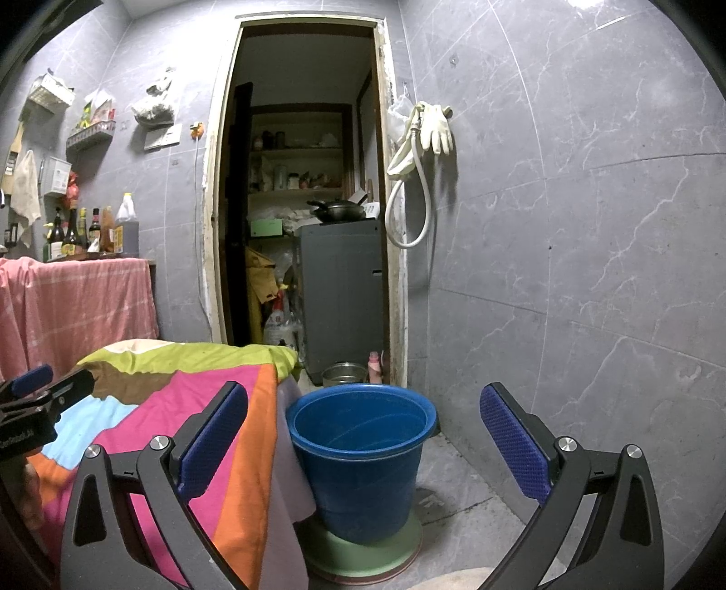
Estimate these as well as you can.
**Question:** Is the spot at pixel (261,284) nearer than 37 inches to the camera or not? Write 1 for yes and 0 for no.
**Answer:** 0

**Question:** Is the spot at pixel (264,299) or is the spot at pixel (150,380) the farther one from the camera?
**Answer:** the spot at pixel (264,299)

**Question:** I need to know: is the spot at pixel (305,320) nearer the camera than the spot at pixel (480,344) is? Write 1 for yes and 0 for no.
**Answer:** 0

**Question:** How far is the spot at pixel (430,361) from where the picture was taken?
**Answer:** 43.4 inches

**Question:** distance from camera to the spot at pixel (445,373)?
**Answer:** 38.5 inches

